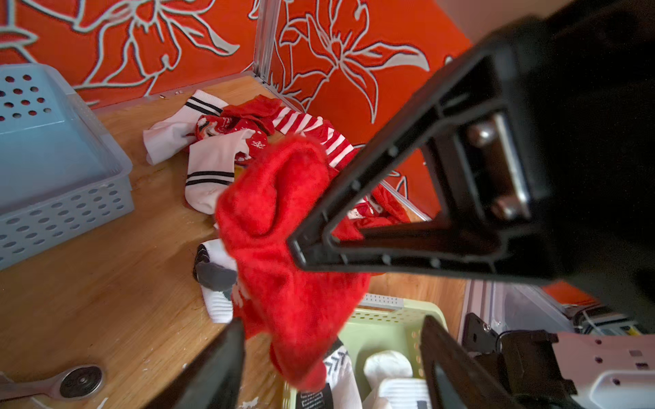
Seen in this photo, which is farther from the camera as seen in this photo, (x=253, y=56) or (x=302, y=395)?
(x=253, y=56)

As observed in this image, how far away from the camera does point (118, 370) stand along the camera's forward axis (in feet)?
0.774

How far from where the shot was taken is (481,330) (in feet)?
1.393

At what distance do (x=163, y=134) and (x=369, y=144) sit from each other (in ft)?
1.320

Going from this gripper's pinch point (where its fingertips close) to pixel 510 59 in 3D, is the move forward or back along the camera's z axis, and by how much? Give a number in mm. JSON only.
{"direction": "back", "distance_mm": 39}

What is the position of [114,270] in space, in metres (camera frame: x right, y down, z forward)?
(-0.265, 0.083, 0.279)

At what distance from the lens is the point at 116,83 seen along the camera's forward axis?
0.414 metres

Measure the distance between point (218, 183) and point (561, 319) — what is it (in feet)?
2.561

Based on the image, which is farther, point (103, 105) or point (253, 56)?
point (253, 56)

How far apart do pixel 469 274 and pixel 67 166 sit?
1.603 ft

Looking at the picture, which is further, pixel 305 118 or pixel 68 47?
pixel 305 118

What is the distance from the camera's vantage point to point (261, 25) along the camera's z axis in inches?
23.37

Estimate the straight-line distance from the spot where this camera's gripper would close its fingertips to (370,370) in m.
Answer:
0.267

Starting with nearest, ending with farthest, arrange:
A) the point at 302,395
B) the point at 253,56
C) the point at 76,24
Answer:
the point at 302,395 → the point at 76,24 → the point at 253,56

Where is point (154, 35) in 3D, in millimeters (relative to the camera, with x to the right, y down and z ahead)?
(-325, -279, 420)

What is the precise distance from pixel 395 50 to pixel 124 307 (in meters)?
0.600

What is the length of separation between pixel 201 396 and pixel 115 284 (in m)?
0.305

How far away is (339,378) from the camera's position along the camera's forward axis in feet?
0.826

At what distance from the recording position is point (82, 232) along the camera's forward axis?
0.284 m

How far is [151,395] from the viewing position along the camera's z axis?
235 mm

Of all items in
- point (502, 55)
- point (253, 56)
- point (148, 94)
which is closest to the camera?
point (502, 55)

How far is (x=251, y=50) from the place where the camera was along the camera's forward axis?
2.045ft

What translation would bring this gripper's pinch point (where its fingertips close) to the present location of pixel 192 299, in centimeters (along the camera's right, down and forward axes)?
(-17.7, 7.2, 19.8)

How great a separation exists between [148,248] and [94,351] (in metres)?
0.110

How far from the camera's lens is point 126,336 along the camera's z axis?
0.252 metres

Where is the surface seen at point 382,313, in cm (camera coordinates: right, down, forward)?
(7.3, 15.3, 32.4)

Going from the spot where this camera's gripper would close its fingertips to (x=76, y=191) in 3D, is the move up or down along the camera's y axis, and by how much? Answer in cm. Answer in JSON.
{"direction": "up", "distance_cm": 5.6}
